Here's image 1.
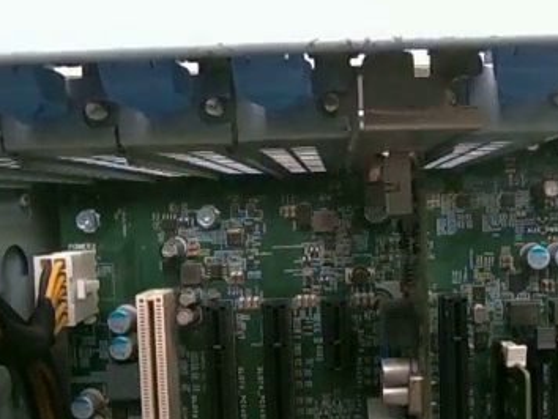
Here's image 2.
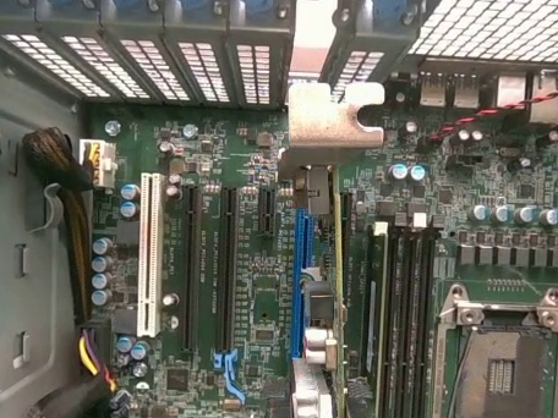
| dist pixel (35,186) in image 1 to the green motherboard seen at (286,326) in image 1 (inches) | 3.8 |
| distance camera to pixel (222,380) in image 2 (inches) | 10.3 |
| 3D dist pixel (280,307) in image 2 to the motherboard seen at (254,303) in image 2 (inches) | 0.6 |
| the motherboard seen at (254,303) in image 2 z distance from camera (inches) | 10.4 |
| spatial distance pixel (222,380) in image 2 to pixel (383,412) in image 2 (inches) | 3.6 |
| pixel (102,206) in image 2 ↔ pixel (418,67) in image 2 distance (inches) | 7.1 |
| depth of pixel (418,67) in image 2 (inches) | 9.5 |
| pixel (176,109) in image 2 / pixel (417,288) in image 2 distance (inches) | 6.5 |
